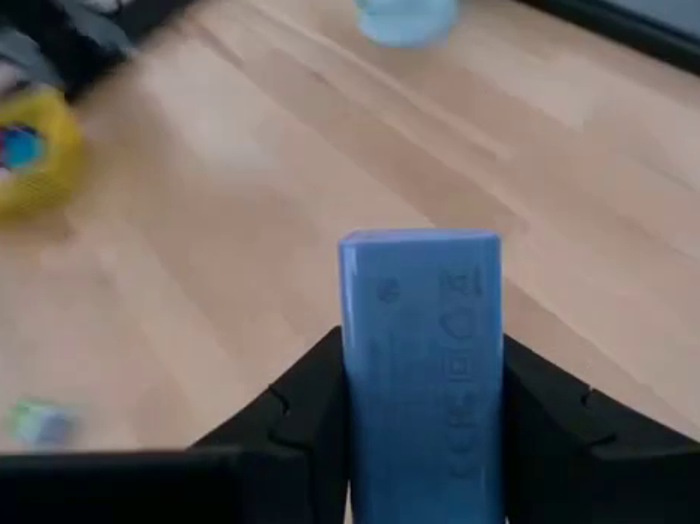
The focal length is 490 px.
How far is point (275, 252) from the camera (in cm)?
41.3
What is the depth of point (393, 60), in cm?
48.9
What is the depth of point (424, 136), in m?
0.433
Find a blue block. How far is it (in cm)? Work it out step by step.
Location: (417, 274)
Opposite edges: (349, 386), (500, 382)
Span in the image = sqrt((500 - 349)**2 + (386 - 382)**2) = 151 px
Actual span ~ 2.5 cm
Distance from the camera = focal length * actual span / span in the image = 490 * 2.5 / 151 = 8.1 cm
